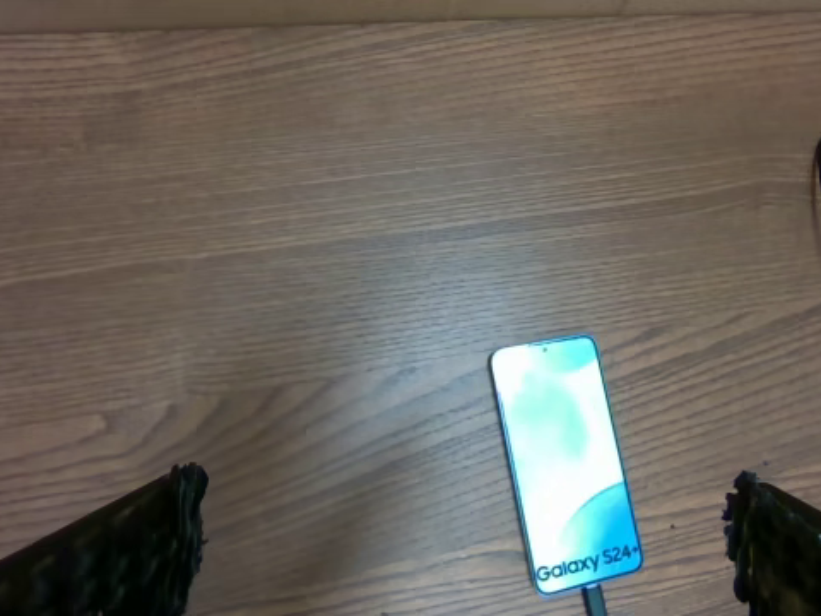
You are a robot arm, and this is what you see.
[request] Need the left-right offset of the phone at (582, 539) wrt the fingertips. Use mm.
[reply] right 71 millimeters
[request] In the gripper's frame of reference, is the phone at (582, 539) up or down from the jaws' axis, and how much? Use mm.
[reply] down 217 millimeters
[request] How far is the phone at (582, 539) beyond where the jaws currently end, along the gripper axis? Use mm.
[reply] 183 millimeters
